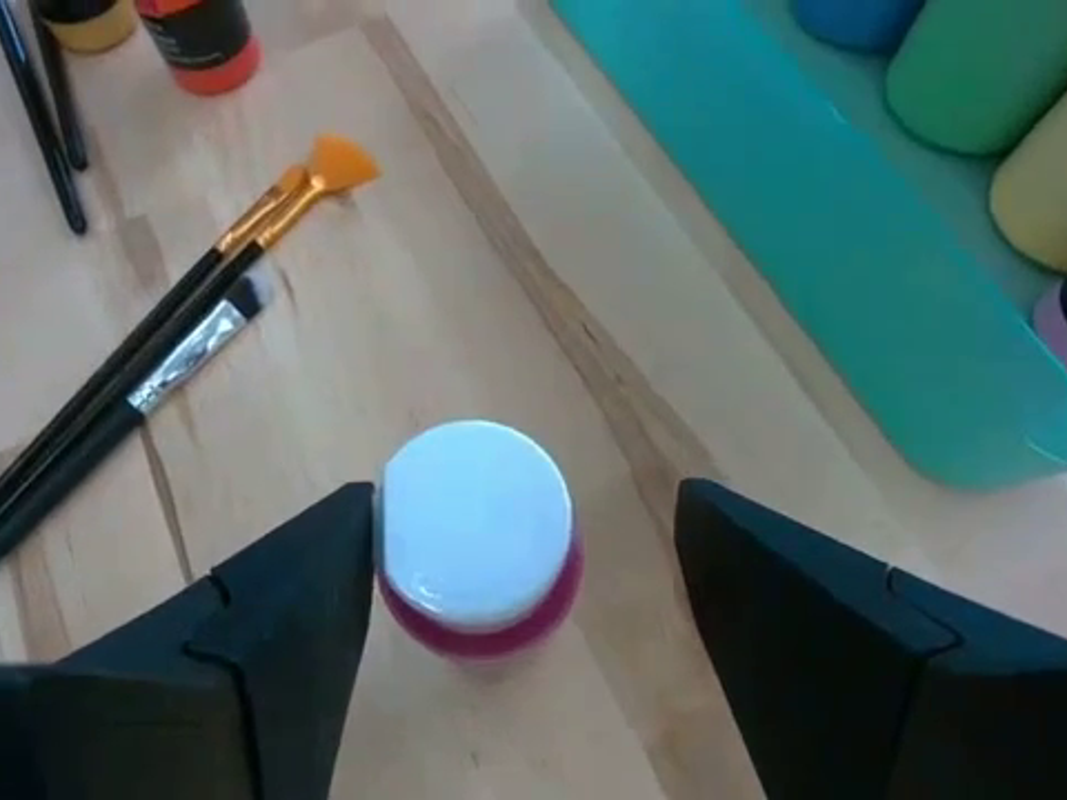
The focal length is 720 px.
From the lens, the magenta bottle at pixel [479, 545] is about 9 cm away.
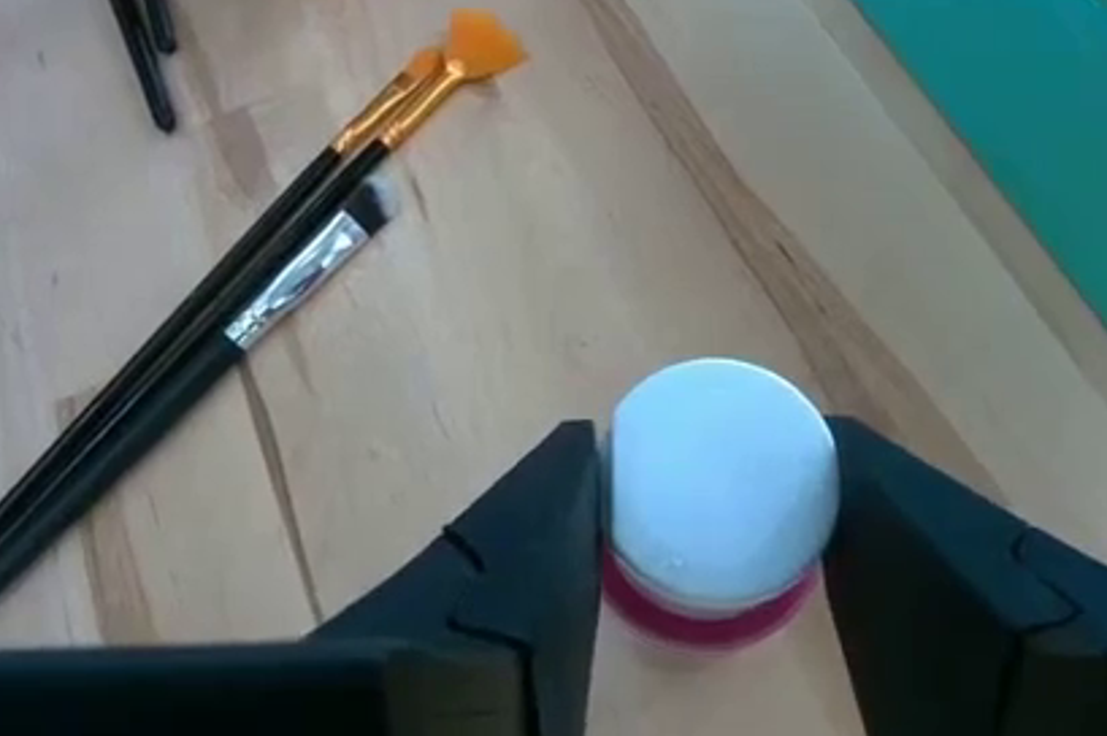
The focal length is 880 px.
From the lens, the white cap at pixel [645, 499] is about 9 cm away.
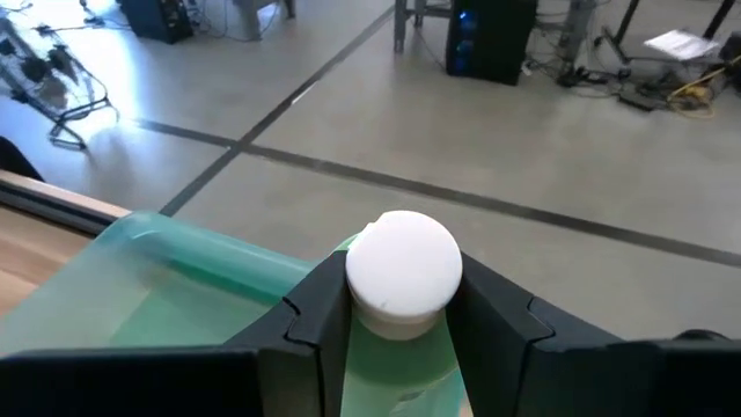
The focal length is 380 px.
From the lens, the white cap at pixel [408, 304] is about 8 cm away.
